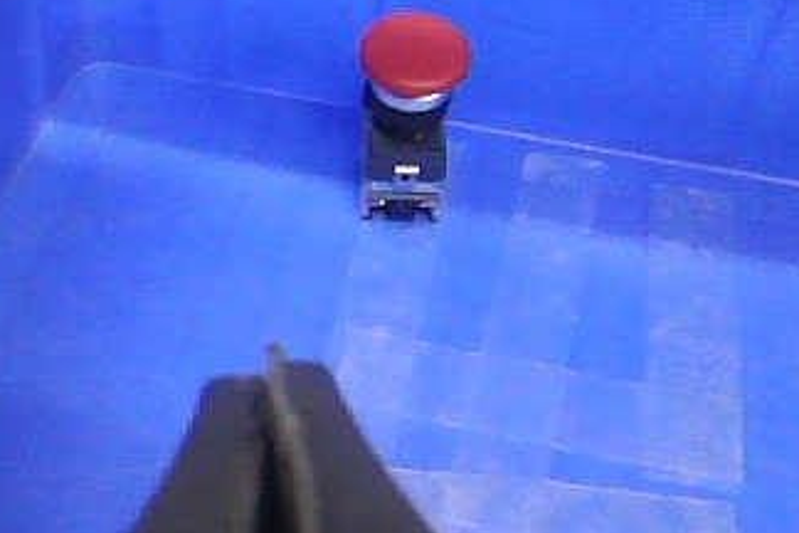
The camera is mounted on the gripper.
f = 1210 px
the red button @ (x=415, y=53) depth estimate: 41.8 centimeters.
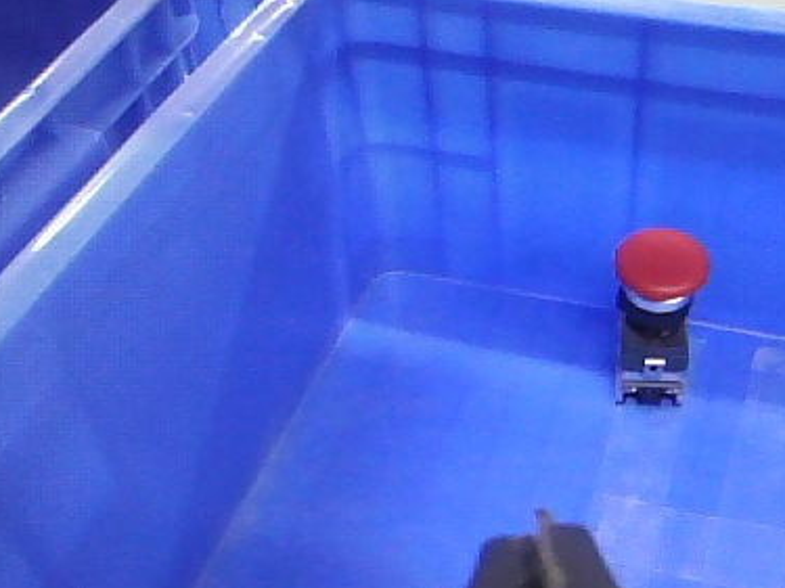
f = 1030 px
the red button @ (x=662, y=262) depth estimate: 41.8 centimeters.
